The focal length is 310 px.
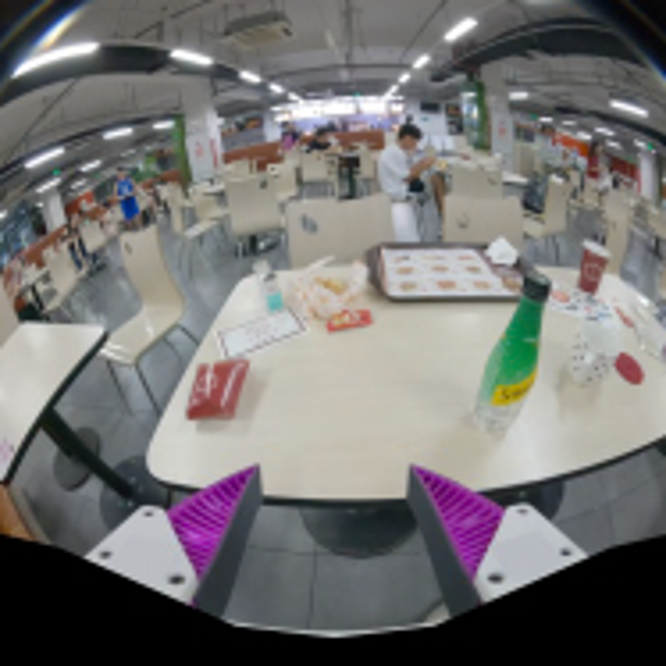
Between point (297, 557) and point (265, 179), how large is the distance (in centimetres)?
210.7

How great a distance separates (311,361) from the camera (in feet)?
1.686

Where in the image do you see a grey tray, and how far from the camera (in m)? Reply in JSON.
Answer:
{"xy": [443, 272], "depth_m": 0.705}

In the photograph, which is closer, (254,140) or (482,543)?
(482,543)

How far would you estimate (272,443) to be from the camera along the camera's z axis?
391 millimetres

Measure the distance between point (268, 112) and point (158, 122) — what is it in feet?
8.644

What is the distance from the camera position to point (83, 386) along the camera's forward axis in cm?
157.5

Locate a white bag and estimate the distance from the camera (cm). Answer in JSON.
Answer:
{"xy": [261, 333], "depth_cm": 59.4}

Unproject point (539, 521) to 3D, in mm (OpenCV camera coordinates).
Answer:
(69, 61, 71)

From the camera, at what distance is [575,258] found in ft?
8.046

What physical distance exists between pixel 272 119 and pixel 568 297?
7.562 metres

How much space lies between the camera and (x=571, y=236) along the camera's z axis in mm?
2962

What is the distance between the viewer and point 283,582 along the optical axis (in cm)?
76.9

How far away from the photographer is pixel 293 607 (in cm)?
69.2

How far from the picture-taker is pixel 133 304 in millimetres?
2368

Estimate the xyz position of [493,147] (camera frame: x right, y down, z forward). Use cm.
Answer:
(333.0, -398.6, 501.0)

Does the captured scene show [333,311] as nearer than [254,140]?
Yes

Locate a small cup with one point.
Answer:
(628, 368)

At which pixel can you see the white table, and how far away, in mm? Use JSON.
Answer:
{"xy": [382, 404], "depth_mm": 425}

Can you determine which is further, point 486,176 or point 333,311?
point 486,176

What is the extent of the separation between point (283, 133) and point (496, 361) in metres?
7.520

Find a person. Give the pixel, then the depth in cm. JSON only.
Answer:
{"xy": [404, 179], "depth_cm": 233.4}

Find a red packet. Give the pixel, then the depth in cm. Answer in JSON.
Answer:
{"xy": [219, 389], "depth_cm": 42.7}
